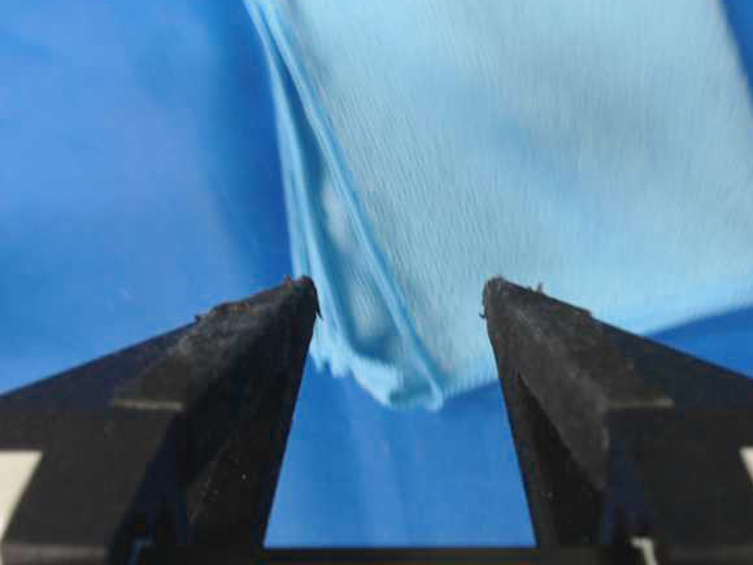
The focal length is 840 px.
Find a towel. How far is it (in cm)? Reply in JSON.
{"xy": [521, 111], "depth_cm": 26.6}
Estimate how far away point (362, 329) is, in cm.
26.5
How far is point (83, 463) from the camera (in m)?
0.078
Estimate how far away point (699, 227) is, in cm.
25.7
